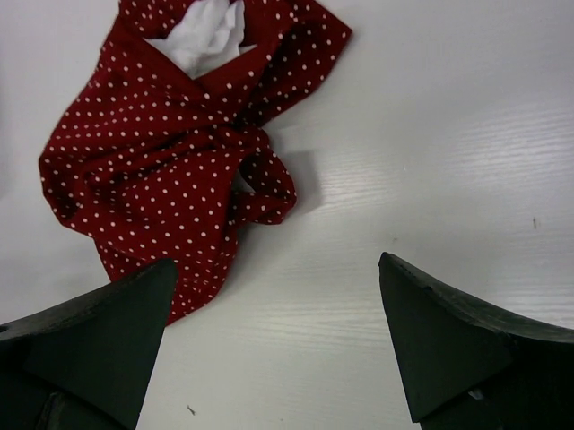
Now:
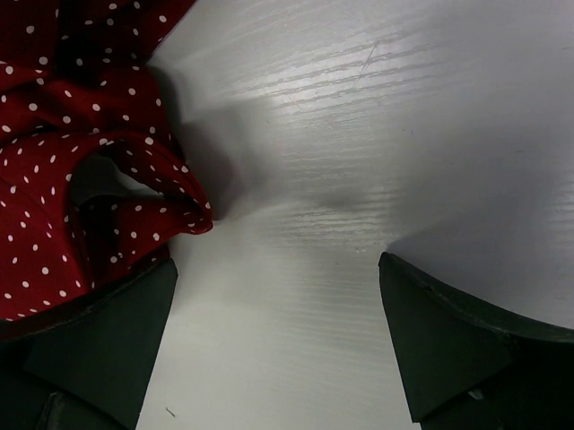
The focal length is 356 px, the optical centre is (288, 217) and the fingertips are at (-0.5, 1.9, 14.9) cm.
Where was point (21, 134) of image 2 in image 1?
[200, 148]
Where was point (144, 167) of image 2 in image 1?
[261, 173]
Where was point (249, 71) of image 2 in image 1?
[321, 136]
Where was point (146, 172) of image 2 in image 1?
[259, 177]
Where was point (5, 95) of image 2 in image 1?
[197, 129]
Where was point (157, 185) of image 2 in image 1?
[259, 188]
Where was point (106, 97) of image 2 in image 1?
[245, 138]
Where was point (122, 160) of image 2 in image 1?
[245, 172]
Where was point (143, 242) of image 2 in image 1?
[251, 213]
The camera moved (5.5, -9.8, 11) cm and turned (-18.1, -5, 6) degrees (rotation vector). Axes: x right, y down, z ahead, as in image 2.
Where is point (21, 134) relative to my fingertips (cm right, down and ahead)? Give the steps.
In image 1: (200, 148)
Lens distortion: small
Without the rotation = (200, 148) rotated by (18.1, 5, -6) degrees = (211, 32)
Shift in x = 211 - 21 = 190 px
Pixels from centre = 211 - 288 = -77 px
Depth = (focal length × move right - pixels from centre × move ahead) / shift = (356 × 5.5 - (-77) × 11) / 190 = (1958 - (-847)) / 190 = 2805 / 190 = 14.8 cm
Right of the camera ≈ -11.3 cm
Down from the camera ≈ -3.5 cm
From the fingertips = (right, down, depth) - fingertips = (-11.3, -3.5, 14.8) - (-0.5, 1.9, 14.9) = (-10.8, -5.4, -0.1) cm
Between the fingers? no
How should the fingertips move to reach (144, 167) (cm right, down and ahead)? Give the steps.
In image 1: (261, 173)
Lens distortion: small
Without the rotation = (261, 173) rotated by (18.1, 5, -6) degrees = (280, 52)
Shift in x = 280 - 144 = 136 px
Pixels from centre = 280 - 288 = -8 px
Depth = (focal length × move right - pixels from centre × move ahead) / shift = (356 × 5.5 - (-8) × 11) / 136 = (1958 - (-88)) / 136 = 2046 / 136 = 15.0 cm
Right of the camera = (x - centre x) × depth / focal length = (144 - 288) × 15.0 / 356 = -6.1 cm
Down from the camera = (y - centre y) × depth / focal length = (167 - 217) × 15.0 / 356 = -2.1 cm
From the fingertips = (right, down, depth) - fingertips = (-6.1, -2.1, 15.0) - (-0.5, 1.9, 14.9) = (-5.6, -4.0, 0.1) cm
Between the fingers? no
